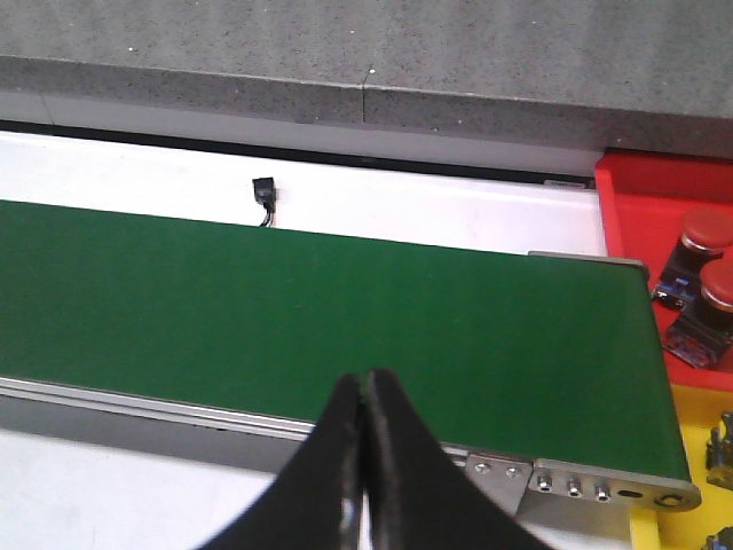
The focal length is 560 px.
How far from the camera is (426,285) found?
0.372 metres

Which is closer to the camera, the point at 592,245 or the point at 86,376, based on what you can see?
the point at 86,376

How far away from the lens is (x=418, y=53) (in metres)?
0.546

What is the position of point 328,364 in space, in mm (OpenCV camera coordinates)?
(-21, 61, 332)

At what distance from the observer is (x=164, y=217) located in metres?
0.426

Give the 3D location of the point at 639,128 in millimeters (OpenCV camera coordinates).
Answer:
(233, -112, 480)

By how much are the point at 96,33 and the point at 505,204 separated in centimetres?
45.4

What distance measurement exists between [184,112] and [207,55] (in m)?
0.066

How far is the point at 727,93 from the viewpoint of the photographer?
1.586 ft

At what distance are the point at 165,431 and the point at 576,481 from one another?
23.3 cm

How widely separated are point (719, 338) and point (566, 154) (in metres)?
0.221

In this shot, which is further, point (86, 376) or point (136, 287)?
point (136, 287)

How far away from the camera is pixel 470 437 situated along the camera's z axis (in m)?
0.298

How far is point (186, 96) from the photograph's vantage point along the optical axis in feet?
1.817

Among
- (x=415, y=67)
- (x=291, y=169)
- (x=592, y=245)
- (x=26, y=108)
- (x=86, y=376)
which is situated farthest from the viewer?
(x=26, y=108)

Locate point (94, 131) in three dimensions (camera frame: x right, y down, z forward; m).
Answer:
(-0.299, -0.145, 0.633)

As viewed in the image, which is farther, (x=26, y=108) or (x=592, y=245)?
(x=26, y=108)

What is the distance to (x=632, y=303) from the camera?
35.8 cm

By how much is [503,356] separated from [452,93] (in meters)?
0.260

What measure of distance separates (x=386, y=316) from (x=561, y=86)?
28.4 cm

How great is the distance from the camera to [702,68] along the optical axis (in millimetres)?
514

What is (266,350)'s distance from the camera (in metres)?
0.340

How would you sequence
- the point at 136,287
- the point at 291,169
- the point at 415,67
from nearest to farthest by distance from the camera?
the point at 136,287, the point at 415,67, the point at 291,169
